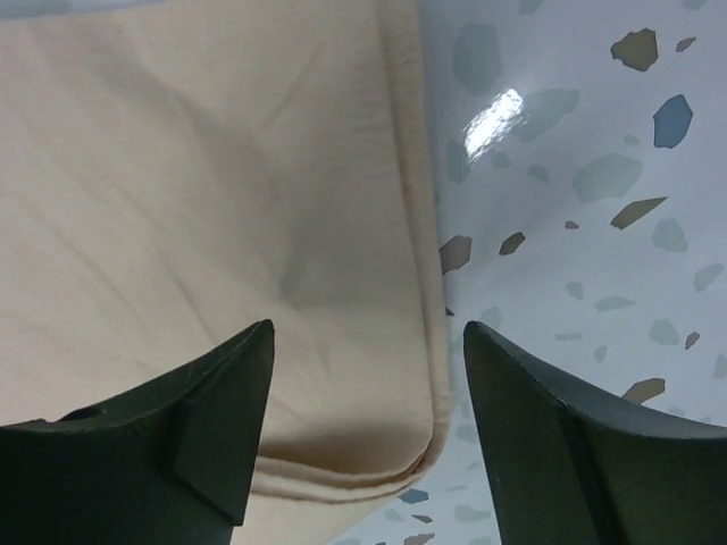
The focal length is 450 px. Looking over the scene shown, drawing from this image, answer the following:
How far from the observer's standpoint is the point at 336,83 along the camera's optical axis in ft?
0.425

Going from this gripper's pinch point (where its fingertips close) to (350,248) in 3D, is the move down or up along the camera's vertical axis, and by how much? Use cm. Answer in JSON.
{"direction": "up", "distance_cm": 2.9}

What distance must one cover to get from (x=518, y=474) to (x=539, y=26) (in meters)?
0.117

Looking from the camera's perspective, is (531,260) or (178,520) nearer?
(178,520)

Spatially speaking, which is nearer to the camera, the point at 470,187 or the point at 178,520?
the point at 178,520

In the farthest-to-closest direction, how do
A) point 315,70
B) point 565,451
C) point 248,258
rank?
point 248,258 → point 315,70 → point 565,451

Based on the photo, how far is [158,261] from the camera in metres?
0.157

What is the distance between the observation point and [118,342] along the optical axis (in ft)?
0.564

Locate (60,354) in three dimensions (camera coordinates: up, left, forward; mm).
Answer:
(-30, 123, 175)

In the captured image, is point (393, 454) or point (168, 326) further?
point (393, 454)

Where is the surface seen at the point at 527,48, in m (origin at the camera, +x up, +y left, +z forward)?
(0.066, -0.044, 0.126)

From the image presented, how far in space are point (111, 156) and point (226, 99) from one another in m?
0.042

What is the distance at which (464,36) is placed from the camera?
12.4 centimetres

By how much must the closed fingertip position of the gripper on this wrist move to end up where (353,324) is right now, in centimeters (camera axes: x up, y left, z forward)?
(0.1, 0.6, 2.0)

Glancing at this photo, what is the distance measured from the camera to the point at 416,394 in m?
0.187

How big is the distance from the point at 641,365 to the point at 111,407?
194mm

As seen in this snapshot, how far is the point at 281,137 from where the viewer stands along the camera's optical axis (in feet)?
0.450

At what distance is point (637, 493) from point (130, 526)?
71 millimetres

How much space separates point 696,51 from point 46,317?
234 millimetres

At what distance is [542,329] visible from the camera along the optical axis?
17.6 cm

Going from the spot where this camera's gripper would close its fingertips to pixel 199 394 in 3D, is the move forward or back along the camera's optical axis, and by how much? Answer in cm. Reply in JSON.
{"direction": "back", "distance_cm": 6.3}

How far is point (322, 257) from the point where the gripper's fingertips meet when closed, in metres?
0.032

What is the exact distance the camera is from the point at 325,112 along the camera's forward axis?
134 mm

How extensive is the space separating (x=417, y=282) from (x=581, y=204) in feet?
0.202

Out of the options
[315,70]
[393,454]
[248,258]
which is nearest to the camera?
[315,70]

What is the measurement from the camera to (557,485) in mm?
76

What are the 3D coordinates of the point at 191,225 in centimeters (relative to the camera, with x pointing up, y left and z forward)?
(1.8, 6.1, 15.1)
